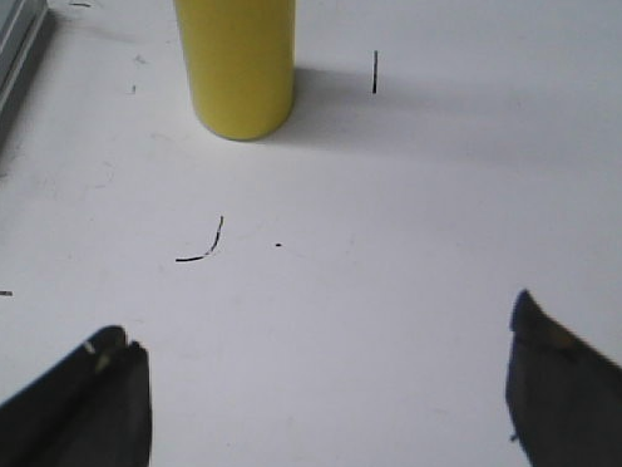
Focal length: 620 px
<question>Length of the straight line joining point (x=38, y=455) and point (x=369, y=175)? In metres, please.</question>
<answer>0.310</answer>
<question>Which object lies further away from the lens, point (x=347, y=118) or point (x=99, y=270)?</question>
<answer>point (x=347, y=118)</answer>
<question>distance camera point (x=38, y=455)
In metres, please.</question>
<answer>0.079</answer>
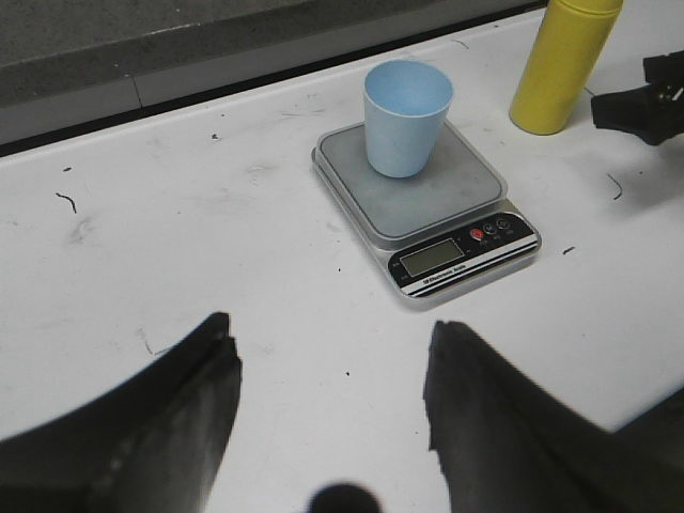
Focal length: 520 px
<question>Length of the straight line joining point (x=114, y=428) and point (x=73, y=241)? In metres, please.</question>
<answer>0.452</answer>
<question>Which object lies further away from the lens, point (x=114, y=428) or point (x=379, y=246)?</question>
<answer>point (x=379, y=246)</answer>
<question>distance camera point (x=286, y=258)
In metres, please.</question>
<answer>0.469</answer>
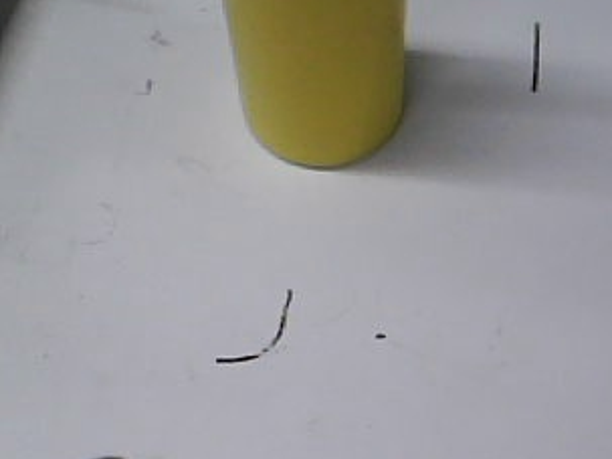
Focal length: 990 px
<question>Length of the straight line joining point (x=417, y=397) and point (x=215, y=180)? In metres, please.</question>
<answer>0.116</answer>
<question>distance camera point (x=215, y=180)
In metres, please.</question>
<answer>0.386</answer>
